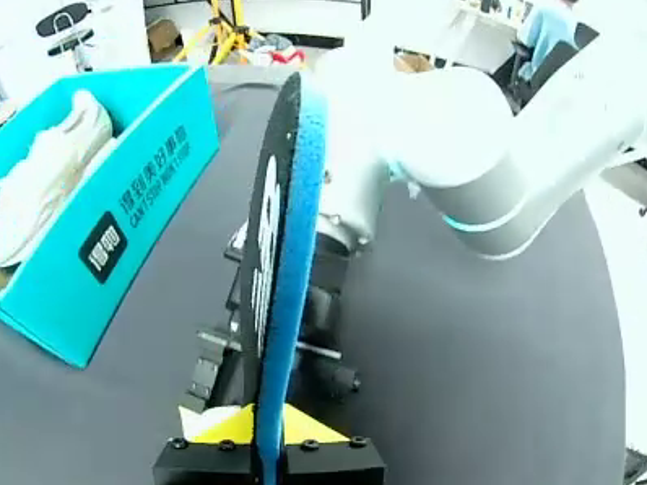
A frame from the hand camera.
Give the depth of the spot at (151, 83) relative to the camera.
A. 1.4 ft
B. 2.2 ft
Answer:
A
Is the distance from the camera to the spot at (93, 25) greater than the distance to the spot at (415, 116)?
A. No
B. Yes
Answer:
B
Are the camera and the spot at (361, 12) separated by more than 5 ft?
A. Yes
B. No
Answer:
A
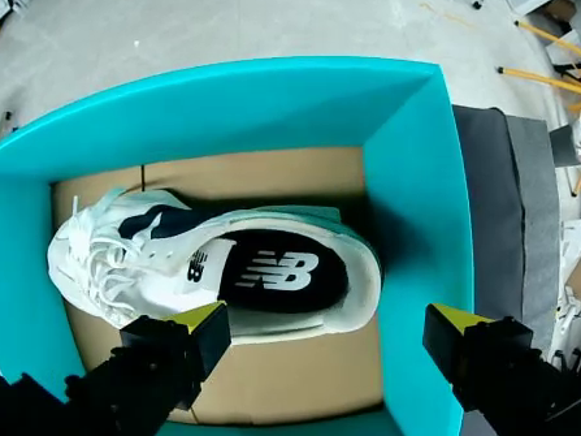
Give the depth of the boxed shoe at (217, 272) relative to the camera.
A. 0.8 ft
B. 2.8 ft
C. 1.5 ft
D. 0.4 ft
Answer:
D
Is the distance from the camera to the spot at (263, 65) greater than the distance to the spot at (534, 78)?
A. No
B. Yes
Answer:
A
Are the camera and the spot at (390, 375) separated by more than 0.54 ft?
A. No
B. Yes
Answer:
B
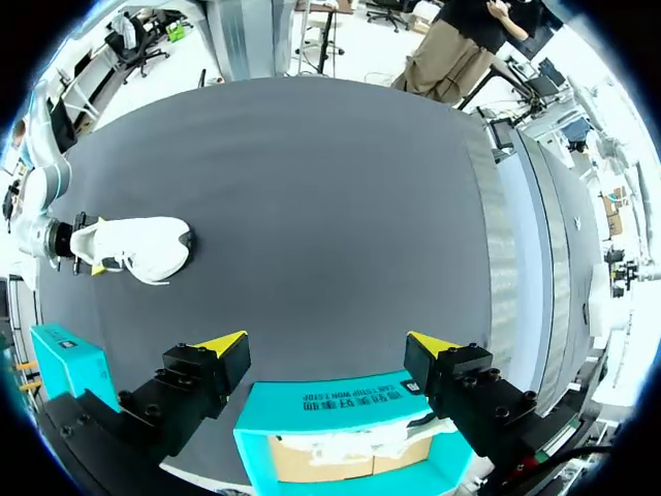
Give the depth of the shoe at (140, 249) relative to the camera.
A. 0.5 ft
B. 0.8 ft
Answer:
B
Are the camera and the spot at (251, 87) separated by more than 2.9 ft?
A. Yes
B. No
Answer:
B
